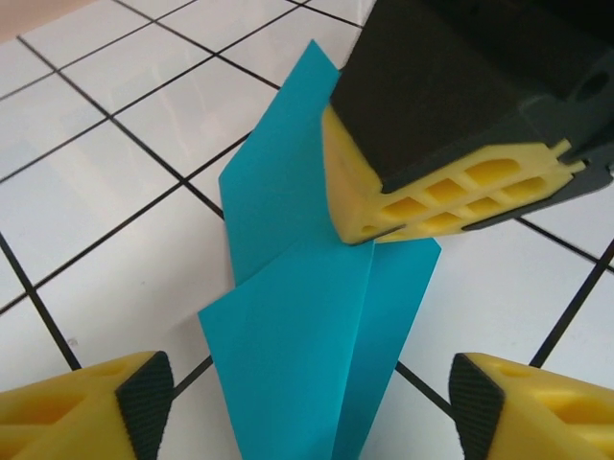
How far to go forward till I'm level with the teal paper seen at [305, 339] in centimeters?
approximately 2.4 cm
